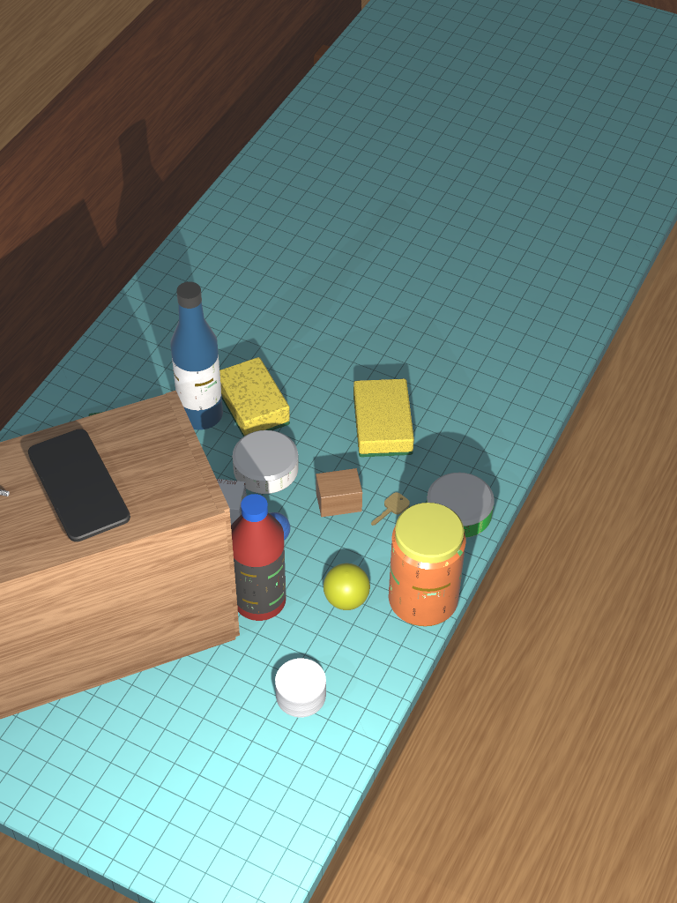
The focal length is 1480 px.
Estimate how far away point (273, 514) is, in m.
1.85
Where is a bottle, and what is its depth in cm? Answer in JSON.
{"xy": [196, 361], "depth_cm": 188.5}
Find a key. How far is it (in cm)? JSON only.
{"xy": [393, 506], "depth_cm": 190.4}
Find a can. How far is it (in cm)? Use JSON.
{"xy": [464, 500], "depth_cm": 187.2}
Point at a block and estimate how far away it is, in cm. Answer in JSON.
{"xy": [338, 492], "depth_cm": 187.1}
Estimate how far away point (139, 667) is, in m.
1.74
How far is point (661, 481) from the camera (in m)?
2.86
